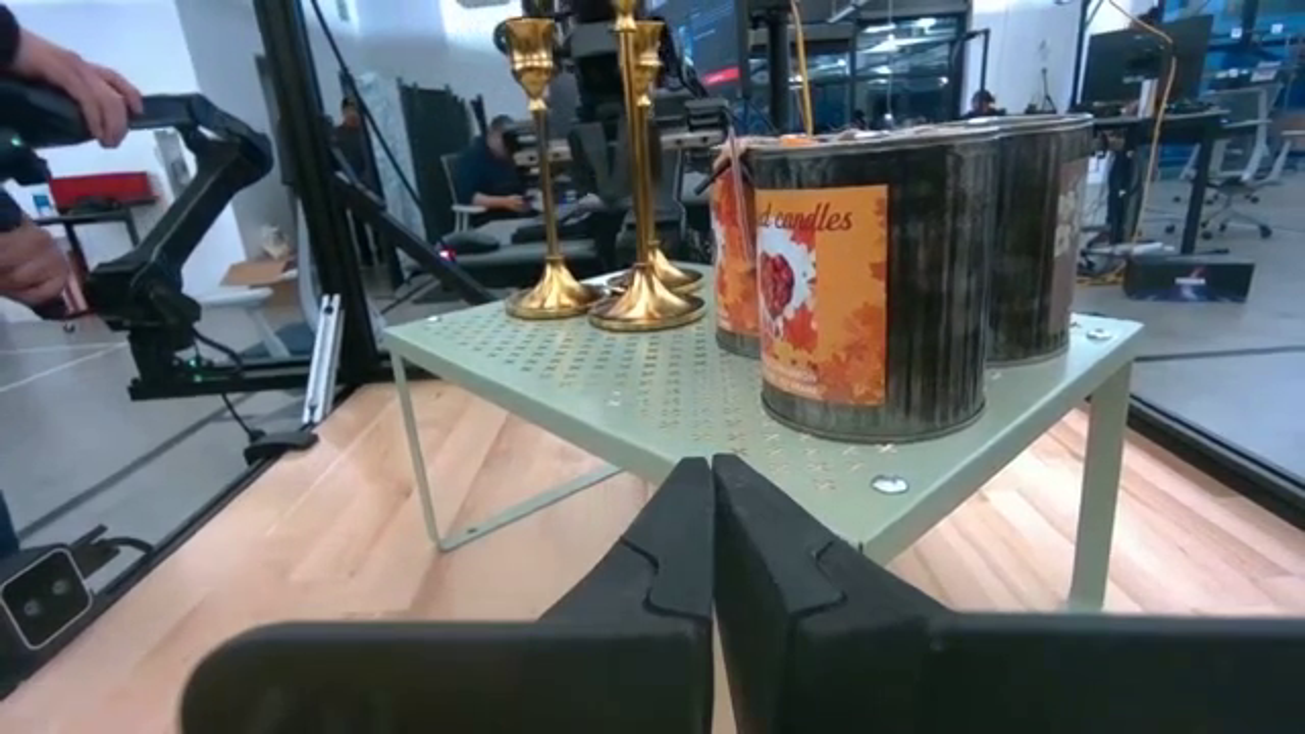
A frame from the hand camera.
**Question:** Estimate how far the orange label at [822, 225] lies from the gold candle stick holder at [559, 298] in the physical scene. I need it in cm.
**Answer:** 24.2 cm

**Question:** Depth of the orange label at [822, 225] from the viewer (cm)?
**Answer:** 17.1 cm

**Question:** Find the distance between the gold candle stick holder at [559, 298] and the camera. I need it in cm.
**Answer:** 39.1 cm

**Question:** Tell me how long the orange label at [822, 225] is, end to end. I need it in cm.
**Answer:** 5.8 cm

